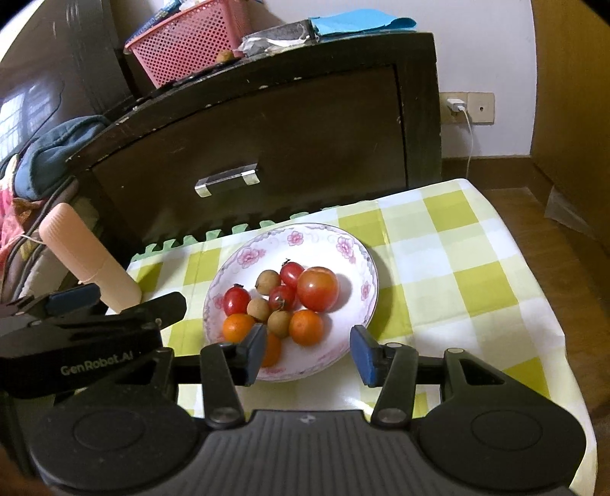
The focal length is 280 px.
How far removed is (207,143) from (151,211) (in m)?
0.168

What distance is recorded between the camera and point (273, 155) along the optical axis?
0.335 m

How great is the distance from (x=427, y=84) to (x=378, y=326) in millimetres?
265

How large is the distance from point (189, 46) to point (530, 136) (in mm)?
928

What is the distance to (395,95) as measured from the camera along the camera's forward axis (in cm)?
26.3

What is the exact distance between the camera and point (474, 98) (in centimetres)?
55.9

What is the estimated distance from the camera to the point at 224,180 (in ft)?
1.128

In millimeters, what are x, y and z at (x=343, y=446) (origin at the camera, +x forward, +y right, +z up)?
(48, 7, -36)

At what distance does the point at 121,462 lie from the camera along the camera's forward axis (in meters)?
0.035

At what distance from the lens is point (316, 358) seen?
246 mm

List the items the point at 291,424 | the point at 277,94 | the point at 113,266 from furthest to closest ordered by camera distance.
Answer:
the point at 113,266
the point at 277,94
the point at 291,424

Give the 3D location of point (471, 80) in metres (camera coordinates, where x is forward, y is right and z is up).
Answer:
(0.529, 0.426, 0.479)

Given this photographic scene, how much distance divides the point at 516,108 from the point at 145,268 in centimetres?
98.2

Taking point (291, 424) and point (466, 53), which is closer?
point (291, 424)

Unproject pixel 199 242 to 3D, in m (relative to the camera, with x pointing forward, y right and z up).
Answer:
(0.450, -0.178, 0.039)

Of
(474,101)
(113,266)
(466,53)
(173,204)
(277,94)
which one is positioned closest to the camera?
(277,94)

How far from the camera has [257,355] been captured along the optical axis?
11.4 cm

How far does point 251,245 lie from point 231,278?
46 millimetres

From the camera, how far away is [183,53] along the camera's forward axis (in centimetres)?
40.1

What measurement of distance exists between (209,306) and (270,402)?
4.88 inches

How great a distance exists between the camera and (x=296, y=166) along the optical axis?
1.129 feet

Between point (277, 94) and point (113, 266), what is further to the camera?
point (113, 266)

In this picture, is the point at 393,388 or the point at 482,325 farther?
the point at 482,325
